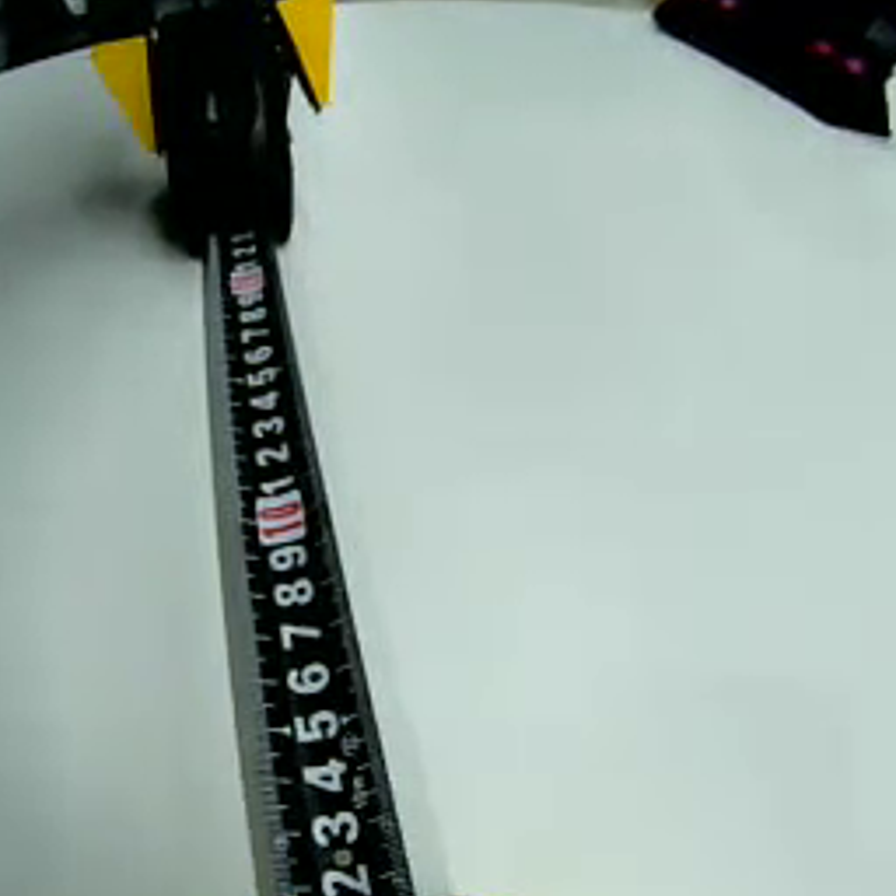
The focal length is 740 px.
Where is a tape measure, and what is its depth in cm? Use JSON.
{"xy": [323, 806], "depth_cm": 12.6}
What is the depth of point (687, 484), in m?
0.178
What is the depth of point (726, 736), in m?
0.139
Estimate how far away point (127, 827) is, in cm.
13.1
